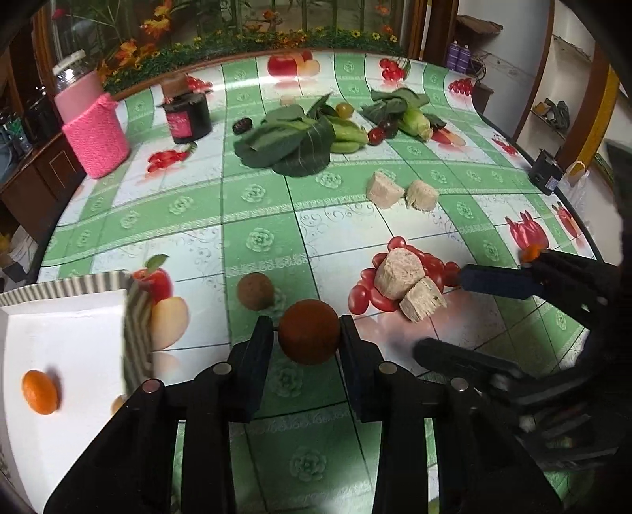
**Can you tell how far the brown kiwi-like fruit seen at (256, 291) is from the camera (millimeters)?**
The depth is 134 mm.

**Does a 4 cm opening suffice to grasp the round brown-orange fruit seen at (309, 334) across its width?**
Yes

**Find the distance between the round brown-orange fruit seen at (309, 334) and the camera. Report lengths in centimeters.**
The depth is 10.0 cm.

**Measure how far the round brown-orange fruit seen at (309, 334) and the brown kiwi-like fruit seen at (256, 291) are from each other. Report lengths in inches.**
Straight line: 1.8 in.

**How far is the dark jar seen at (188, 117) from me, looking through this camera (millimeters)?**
It's 232 mm away.

